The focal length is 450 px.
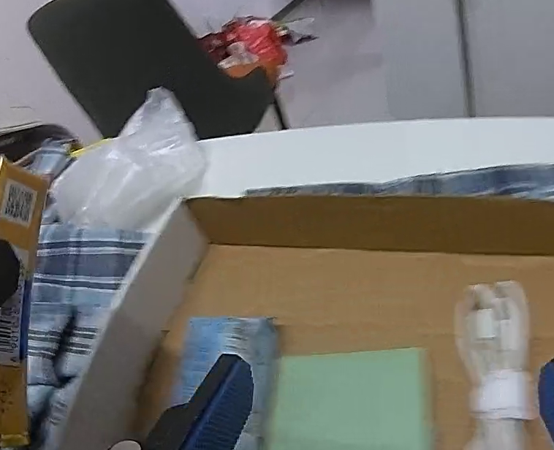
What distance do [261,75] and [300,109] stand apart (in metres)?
0.925

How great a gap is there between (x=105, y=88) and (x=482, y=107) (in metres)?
1.036

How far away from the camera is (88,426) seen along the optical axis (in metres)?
0.183

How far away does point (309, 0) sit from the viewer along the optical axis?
3450mm

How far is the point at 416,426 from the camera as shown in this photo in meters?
0.159

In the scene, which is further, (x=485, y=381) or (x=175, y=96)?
(x=175, y=96)

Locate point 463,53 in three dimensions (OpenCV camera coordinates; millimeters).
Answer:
(504, -495, 1126)

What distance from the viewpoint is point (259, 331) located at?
7.98 inches

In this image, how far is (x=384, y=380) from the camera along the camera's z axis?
0.180 m

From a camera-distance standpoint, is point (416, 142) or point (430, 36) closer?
point (416, 142)

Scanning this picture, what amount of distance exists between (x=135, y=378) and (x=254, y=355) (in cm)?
7.3

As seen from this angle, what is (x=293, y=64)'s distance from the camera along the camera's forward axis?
247.0 cm

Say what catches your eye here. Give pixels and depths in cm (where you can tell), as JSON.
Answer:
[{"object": "coiled white cable", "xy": [495, 411]}, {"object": "open cardboard box", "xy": [393, 221], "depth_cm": 22.3}, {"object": "pale blue packet", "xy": [229, 346]}, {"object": "clear plastic bag", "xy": [134, 170]}, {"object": "white bench", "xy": [466, 140], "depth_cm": 30.8}]

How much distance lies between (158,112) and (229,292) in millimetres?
205

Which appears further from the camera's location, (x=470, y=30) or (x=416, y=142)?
(x=470, y=30)

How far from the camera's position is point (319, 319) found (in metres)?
0.221

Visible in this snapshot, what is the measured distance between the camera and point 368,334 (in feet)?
0.676

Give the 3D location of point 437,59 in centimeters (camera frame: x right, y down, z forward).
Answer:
(44.3, -48.7, 117.9)
